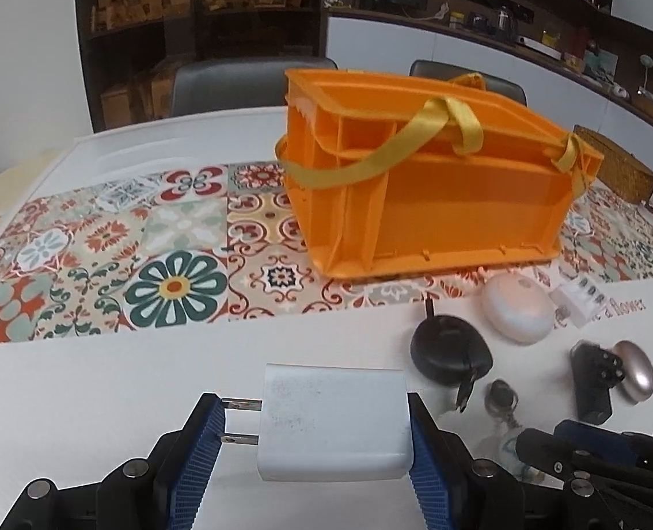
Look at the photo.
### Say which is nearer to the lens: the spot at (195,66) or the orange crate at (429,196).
orange crate at (429,196)

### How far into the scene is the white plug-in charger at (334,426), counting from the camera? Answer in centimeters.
9.3

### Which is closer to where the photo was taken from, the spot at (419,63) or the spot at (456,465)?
spot at (456,465)

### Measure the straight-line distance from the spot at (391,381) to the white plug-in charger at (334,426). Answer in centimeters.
2.4

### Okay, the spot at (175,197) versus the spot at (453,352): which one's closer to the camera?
spot at (453,352)

